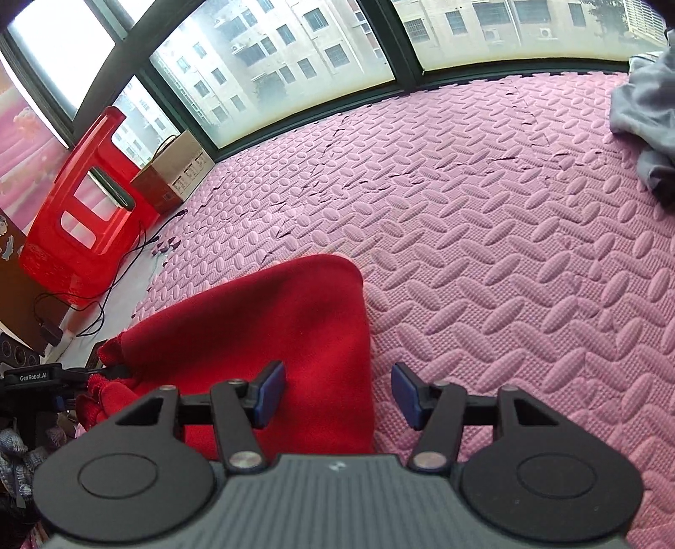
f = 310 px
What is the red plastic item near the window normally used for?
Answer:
Sitting on.
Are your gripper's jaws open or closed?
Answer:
My gripper's jaws are open, with a gap between them.
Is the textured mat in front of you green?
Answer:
No, it's pink.
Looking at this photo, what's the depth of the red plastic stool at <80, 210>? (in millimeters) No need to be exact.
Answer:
821 mm
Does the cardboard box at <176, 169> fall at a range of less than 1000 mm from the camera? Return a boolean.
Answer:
true
